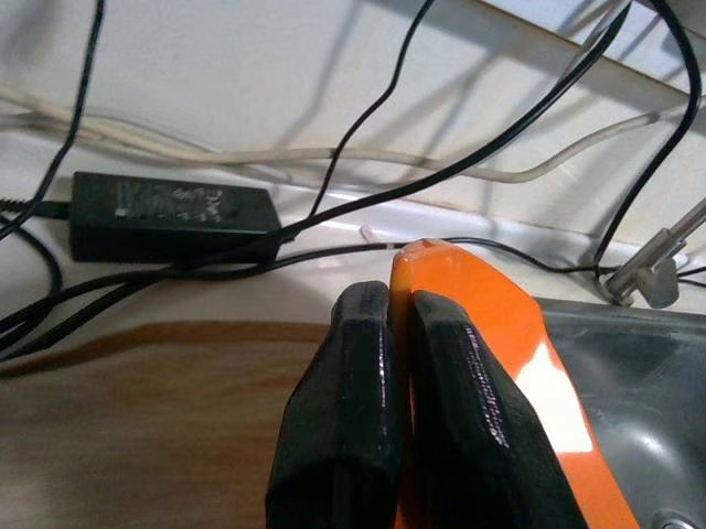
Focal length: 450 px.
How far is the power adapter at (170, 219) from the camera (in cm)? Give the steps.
True size ~ 12.9 cm
Endpoints: (68, 216), (279, 224)
Apparent size = sqrt((279 - 68)**2 + (224 - 216)**2) = 211 px
Distance from the camera = focal length * true size / apparent size = 450 * 12.9 / 211 = 27.5 cm
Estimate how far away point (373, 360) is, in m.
0.065
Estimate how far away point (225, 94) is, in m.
0.302
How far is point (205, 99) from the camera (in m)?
0.300
